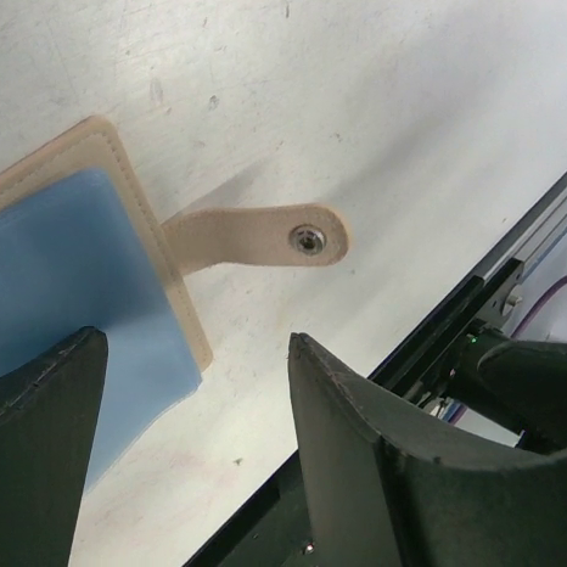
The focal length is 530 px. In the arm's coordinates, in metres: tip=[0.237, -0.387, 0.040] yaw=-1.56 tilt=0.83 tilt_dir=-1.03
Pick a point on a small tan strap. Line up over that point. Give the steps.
Small tan strap: pixel (278, 235)
Where the gripper would land: (153, 314)
Offset right in the image: about 0.031 m
Offset up in the image: about 0.025 m
Image right, in the arm's axes = (cos(yaw), sin(yaw)) = (cos(-1.56), sin(-1.56)) = (0.011, -1.000)
Image up, in the arm's axes = (-sin(yaw), cos(yaw)) = (1.000, 0.011)
Move = offset right * image right + offset up * image up = 0.031 * (0.011, -1.000) + 0.025 * (1.000, 0.011) = (0.025, -0.031) m
Target = tip + move = (0.237, -0.387) + (0.025, -0.031) = (0.262, -0.418) m
Length of the move = sqrt(0.025^2 + (-0.031)^2) = 0.040 m
Lined up already (within 0.02 m)? 0.040 >= 0.02, so no
